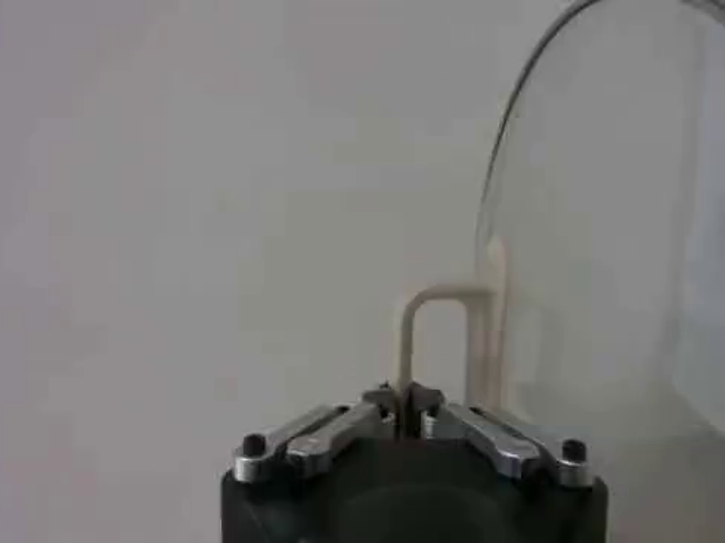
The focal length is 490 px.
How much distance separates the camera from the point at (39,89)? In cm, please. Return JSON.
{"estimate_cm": 59.7}
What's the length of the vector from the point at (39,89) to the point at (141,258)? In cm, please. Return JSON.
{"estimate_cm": 23.7}
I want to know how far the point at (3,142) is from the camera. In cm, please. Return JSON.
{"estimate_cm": 60.3}
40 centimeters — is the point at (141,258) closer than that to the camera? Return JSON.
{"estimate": false}
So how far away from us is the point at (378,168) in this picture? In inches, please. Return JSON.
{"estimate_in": 22.5}
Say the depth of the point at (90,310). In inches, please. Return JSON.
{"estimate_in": 24.4}
